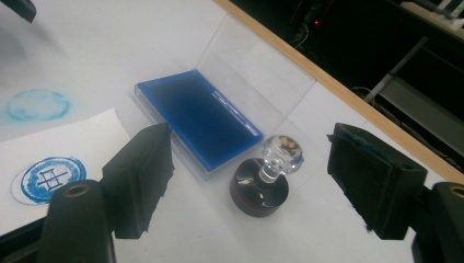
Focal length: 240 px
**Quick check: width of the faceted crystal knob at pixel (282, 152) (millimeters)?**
30 millimeters

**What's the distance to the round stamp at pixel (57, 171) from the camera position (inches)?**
7.6 inches

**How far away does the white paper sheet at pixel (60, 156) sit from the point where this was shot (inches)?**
8.0 inches

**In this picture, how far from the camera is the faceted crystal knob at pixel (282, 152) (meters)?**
0.182 meters

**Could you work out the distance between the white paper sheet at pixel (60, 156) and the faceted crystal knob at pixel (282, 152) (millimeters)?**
187 millimeters

